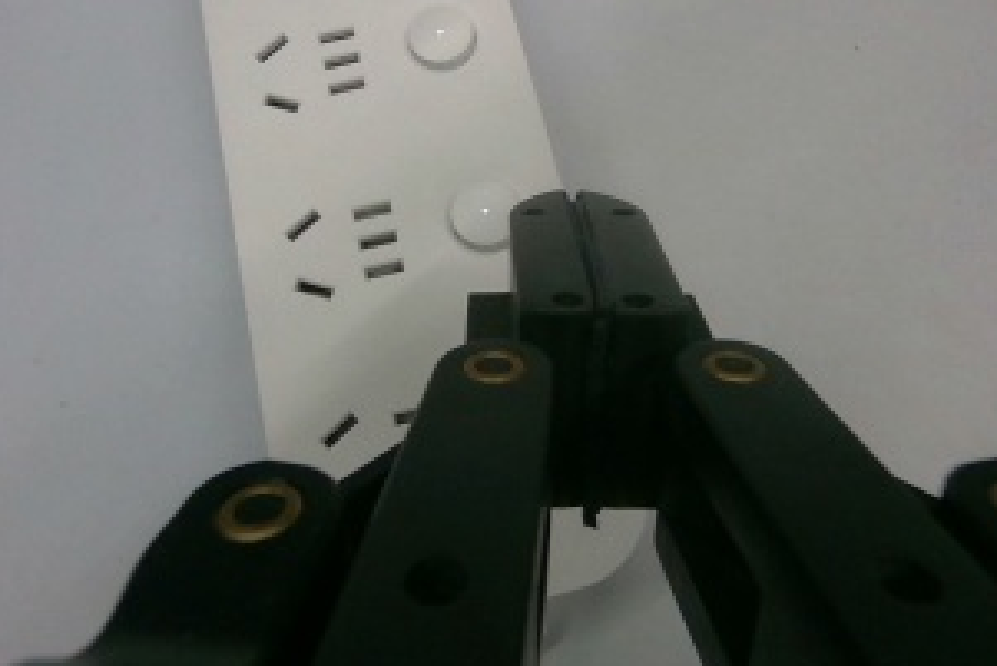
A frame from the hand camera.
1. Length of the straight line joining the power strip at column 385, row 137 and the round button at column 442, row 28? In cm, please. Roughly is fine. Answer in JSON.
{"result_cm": 3}
